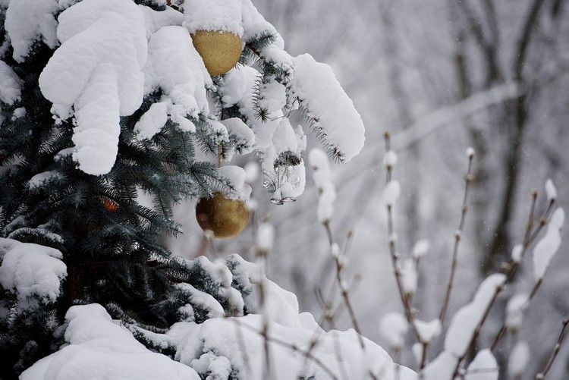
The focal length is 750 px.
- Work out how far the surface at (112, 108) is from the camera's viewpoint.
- 0.988 m.
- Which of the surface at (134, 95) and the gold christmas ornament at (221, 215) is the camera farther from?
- The gold christmas ornament at (221, 215).
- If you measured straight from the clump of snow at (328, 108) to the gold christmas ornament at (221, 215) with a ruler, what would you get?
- 0.255 m.
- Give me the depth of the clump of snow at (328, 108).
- 1.195 m.
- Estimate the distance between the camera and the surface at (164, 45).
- 1.118 m.
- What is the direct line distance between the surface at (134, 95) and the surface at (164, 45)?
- 0.129 m.
